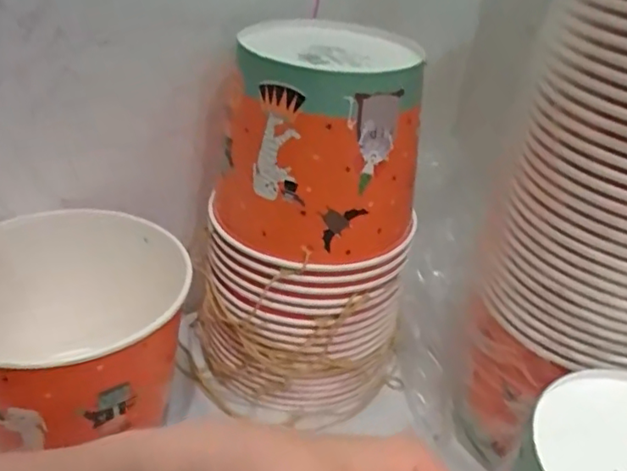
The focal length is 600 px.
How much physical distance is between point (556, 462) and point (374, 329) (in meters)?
0.20

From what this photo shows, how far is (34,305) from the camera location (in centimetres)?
46.1

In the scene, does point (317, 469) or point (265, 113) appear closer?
point (317, 469)

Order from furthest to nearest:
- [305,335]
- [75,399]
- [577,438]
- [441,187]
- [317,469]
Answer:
[441,187], [305,335], [75,399], [577,438], [317,469]

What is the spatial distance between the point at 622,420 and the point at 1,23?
45.3 cm

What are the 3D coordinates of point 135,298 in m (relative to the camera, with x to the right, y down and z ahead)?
(-0.144, 0.051, 0.489)

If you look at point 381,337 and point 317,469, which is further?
point 381,337

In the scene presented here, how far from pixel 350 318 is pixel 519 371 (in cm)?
12.0

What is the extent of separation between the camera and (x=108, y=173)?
0.51 meters

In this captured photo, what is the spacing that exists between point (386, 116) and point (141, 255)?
228 millimetres

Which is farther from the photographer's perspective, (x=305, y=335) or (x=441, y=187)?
(x=441, y=187)

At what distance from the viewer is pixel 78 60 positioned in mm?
447

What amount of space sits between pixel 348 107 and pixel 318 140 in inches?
1.09

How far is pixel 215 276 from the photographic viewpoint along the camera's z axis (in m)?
0.47

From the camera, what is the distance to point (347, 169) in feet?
1.25

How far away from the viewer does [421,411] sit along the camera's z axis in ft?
1.62

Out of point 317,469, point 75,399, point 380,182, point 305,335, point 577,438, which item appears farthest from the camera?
point 305,335

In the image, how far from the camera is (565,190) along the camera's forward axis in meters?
0.34

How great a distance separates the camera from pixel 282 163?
389mm

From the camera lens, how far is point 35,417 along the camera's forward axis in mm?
364

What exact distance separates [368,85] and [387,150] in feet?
0.16

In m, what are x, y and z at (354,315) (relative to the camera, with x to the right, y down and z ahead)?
(0.030, 0.058, 0.440)

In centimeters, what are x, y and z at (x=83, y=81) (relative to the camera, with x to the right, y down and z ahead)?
(-18.6, -12.4, 48.2)
